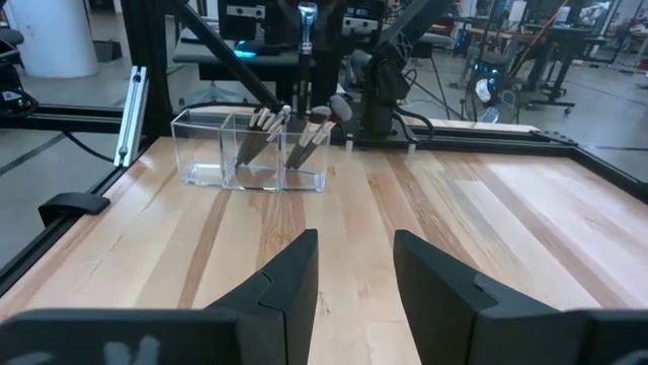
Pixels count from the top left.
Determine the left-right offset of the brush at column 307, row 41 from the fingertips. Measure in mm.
left 29
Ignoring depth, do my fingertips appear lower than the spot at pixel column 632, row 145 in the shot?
yes
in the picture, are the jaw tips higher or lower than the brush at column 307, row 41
lower
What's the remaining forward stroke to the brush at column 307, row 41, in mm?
265
